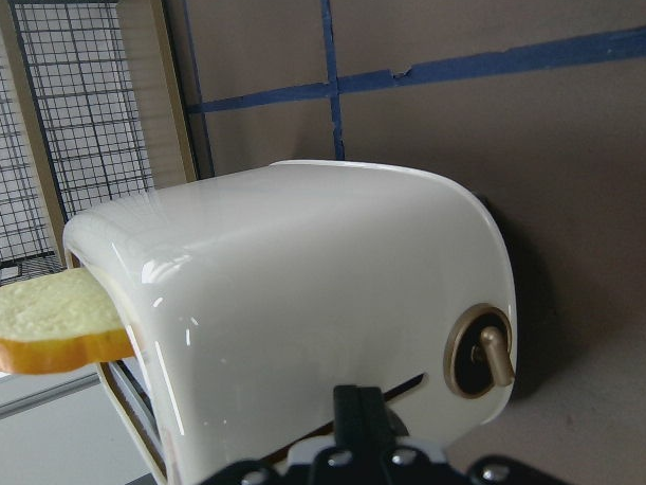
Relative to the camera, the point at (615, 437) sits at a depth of eight inches.
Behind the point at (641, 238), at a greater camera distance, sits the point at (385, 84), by four inches.
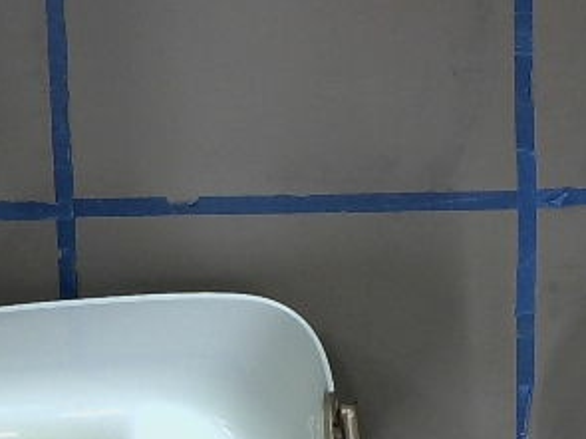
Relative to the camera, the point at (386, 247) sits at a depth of nineteen inches.
